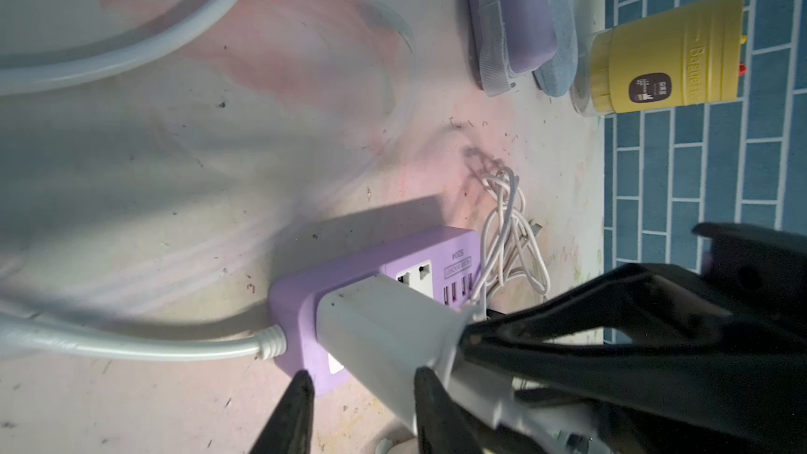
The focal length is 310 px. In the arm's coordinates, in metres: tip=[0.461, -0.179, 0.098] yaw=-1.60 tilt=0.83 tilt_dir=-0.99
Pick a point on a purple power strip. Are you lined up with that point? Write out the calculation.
Purple power strip: at (444, 248)
Going straight down, the gripper lands at: (255, 301)
Offset right in the picture ~ 0.115 m
Offset up in the picture ~ 0.013 m
Picture right, in the arm's axes = (cos(yaw), sin(yaw)) = (cos(-1.60), sin(-1.60)) = (-0.029, -1.000)
Picture up, in the arm's axes = (-sin(yaw), cos(yaw)) = (1.000, -0.029)
Move = offset right * picture right + offset up * picture up = 0.115 * (-0.029, -1.000) + 0.013 * (1.000, -0.029) = (0.010, -0.115) m
Target = tip + move = (0.461, -0.179) + (0.010, -0.115) = (0.471, -0.294) m
Length of the move = sqrt(0.010**2 + (-0.115)**2) = 0.115 m
Lined up (within 0.02 m)? 0.115 >= 0.02, so no
